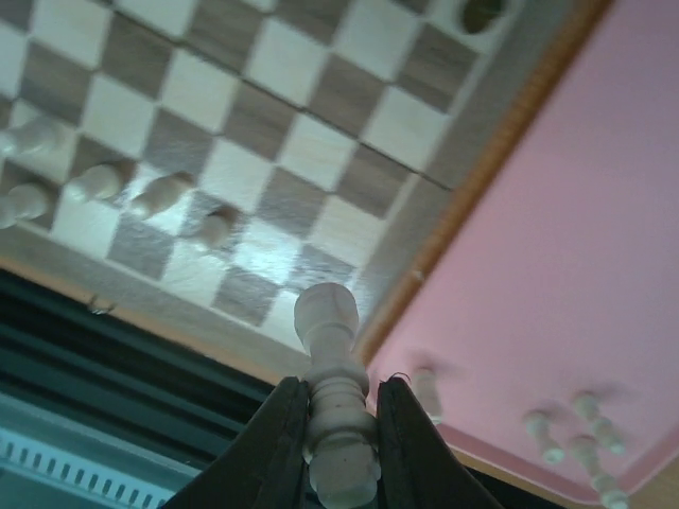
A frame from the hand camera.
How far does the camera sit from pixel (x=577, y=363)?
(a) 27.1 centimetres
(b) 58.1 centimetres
(a) 27.1 centimetres
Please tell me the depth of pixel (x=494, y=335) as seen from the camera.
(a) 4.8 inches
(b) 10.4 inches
(b) 10.4 inches
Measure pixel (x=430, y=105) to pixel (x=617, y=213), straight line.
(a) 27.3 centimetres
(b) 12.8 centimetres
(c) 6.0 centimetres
(b) 12.8 centimetres
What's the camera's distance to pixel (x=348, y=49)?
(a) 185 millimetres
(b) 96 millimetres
(a) 185 millimetres
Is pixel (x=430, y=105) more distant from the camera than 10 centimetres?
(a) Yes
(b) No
(a) Yes
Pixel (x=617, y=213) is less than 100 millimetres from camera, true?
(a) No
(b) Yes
(a) No
